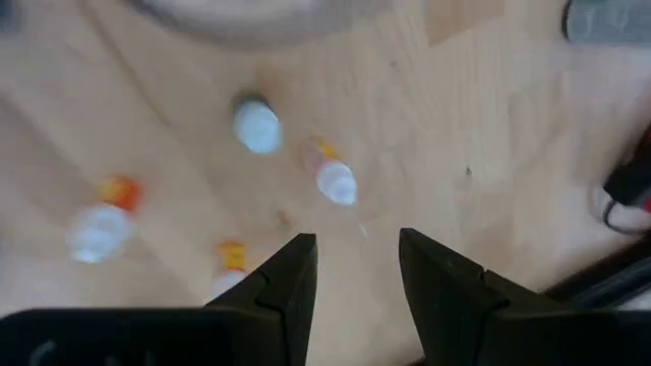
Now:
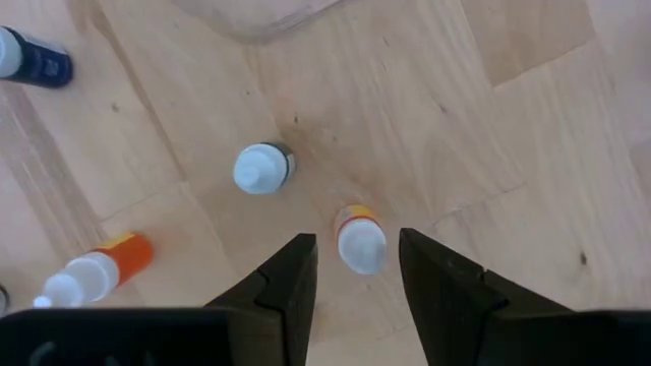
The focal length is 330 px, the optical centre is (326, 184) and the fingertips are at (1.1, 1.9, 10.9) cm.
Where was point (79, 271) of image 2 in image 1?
[106, 225]
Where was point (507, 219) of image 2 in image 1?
[426, 148]
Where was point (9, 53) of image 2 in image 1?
out of view
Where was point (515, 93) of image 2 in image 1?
[445, 51]
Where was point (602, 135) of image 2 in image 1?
[494, 88]
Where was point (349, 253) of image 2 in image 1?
[330, 191]
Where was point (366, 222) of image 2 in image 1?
[340, 165]
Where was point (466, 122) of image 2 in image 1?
[408, 74]
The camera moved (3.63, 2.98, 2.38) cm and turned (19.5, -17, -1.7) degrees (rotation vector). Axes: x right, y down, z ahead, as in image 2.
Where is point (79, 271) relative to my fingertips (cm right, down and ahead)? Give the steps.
In image 1: (106, 225)
Lens distortion: small
With the camera's turn undone = (106, 225) rotated by (-19.5, 17, 1.7) degrees = (212, 329)
Disparity in x = 212 - 79 = 133 px
Pixels from centre = 212 - 326 = -114 px
Depth = (focal length * move right - pixels from centre * move ahead) / disparity = (330 * 3.63 - (-114) * 2.38) / 133 = (1197.9 - (-271.32)) / 133 = 1469.22 / 133 = 11.0 cm
Right of the camera = (x - centre x) * depth / focal length = (79 - 326) * 11.0 / 330 = -8.2 cm
Down from the camera = (y - centre y) * depth / focal length = (271 - 184) * 11.0 / 330 = 2.9 cm
Offset = (right, down, depth) - fingertips = (-8.2, 2.9, 11.0) - (1.1, 1.9, 10.9) = (-9.3, 1.0, 0.1) cm
Between the fingers? no
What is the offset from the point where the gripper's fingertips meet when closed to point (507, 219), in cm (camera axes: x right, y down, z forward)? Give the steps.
In image 1: (426, 148)
Lens distortion: small
With the camera's turn undone = (426, 148) rotated by (-19.5, 17, 1.7) degrees = (552, 271)
Disparity in y = 271 - 219 = 52 px
Pixels from centre = 271 - 184 = 87 px
Depth = (focal length * move down - pixels from centre * move ahead) / disparity = (330 * 2.98 - 87 * 2.38) / 52 = (983.4 - 207.06) / 52 = 776.34 / 52 = 14.9 cm
Right of the camera = (x - centre x) * depth / focal length = (507 - 326) * 14.9 / 330 = 8.2 cm
Down from the camera = (y - centre y) * depth / focal length = (219 - 184) * 14.9 / 330 = 1.6 cm
Offset = (right, down, depth) - fingertips = (8.2, 1.6, 14.9) - (1.1, 1.9, 10.9) = (7.1, -0.3, 4.0) cm
Between the fingers? no
